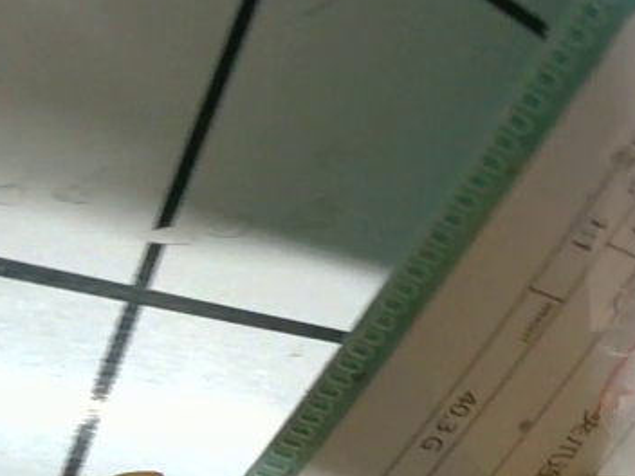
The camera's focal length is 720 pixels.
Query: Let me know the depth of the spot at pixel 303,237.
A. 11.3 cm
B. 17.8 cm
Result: B. 17.8 cm
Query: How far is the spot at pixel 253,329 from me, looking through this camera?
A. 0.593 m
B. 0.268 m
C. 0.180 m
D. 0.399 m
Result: C. 0.180 m
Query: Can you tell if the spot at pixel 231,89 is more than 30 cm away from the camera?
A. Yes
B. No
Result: B. No
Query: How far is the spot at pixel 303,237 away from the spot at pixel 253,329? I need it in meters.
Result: 0.026 m
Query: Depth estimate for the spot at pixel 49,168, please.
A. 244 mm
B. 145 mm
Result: B. 145 mm
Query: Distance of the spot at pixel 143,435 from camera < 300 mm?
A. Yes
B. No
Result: A. Yes
